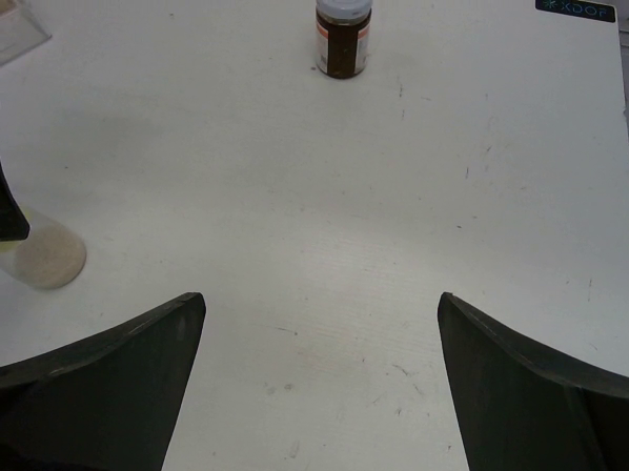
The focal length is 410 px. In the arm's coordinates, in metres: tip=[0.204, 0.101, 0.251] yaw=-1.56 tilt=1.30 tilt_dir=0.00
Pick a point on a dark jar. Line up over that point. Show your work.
Dark jar: pixel (342, 20)
Going straight down, the gripper lands at: (324, 383)
Offset right in the image ≈ 0.012 m
Offset up in the image ≈ 0.355 m
Image right, in the arm's axes = (cos(yaw), sin(yaw)) = (cos(-1.56), sin(-1.56)) = (0.011, -1.000)
Image up, in the arm's axes = (-sin(yaw), cos(yaw)) = (1.000, 0.011)
Move = offset right × image right + offset up × image up = 0.012 × (0.011, -1.000) + 0.355 × (1.000, 0.011) = (0.355, -0.008) m
Target = tip + move = (0.204, 0.101) + (0.355, -0.008) = (0.559, 0.093) m
Length of the move = √(0.355² + (-0.008)²) = 0.355 m
Lined up already (within 0.02 m)? 0.355 ≥ 0.02, so no
